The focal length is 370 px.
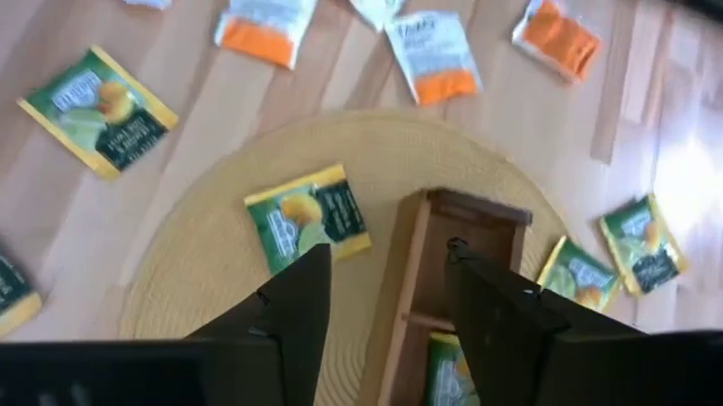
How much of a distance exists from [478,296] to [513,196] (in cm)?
24.8

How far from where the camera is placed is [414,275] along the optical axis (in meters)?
0.232

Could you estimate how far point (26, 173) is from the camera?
0.244 metres

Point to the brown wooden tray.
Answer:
[433,271]

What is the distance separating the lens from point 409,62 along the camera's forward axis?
30.7cm

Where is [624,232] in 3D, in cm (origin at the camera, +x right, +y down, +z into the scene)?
(23.3, 2.9, 32.1)

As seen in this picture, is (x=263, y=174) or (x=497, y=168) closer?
(x=263, y=174)

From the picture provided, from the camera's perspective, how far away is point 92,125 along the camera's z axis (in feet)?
0.829

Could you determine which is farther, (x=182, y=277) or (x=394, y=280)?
(x=394, y=280)

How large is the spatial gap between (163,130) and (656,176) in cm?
42.8

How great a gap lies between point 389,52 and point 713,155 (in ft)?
1.103

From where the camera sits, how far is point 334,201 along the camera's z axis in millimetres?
275

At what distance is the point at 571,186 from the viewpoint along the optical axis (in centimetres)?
32.1

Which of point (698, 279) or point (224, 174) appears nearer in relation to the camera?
point (224, 174)

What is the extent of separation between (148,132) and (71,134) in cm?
4.8

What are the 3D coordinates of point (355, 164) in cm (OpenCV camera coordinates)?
(-0.3, -2.8, 28.6)

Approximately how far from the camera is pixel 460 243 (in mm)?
284

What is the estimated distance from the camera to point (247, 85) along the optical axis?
11.08 inches
